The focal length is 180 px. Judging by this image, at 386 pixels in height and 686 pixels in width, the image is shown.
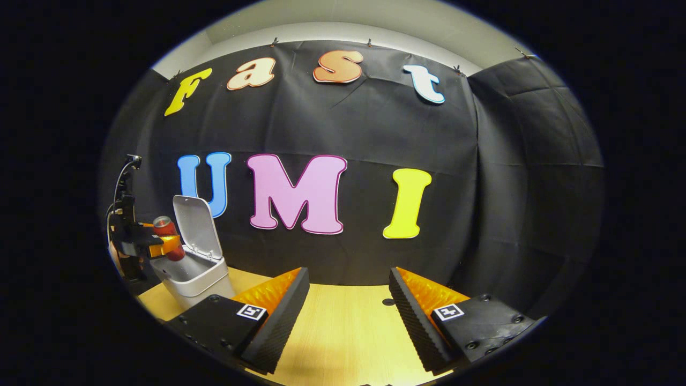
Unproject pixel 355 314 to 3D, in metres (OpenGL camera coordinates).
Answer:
(0.045, -0.528, -0.531)

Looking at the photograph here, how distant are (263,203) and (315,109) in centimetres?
42.7

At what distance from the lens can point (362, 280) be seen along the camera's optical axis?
71.0cm

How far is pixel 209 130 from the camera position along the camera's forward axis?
482mm

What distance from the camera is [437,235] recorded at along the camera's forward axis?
0.665m

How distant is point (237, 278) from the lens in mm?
628

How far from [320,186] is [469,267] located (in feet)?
2.754

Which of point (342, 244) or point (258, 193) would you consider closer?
point (258, 193)

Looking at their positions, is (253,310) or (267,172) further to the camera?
(267,172)

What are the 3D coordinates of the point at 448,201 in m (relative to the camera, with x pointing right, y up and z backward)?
(0.445, -0.017, -0.636)

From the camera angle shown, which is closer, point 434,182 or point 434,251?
point 434,182

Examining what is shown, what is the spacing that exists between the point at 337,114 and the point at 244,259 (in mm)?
801

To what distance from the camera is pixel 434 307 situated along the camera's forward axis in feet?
0.225

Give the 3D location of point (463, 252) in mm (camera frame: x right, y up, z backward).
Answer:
(639, -330, -704)

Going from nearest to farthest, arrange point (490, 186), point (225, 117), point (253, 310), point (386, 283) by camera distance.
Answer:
1. point (253, 310)
2. point (225, 117)
3. point (490, 186)
4. point (386, 283)

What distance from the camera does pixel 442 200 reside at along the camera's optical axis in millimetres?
632

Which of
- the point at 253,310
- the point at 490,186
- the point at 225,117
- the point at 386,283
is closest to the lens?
the point at 253,310

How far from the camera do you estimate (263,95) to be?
0.484m

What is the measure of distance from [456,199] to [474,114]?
518 mm

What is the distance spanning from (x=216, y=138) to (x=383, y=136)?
0.650 meters

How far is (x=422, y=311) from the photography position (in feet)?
0.222

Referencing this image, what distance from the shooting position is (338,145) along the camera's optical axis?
0.549 metres

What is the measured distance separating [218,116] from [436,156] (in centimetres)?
91.4
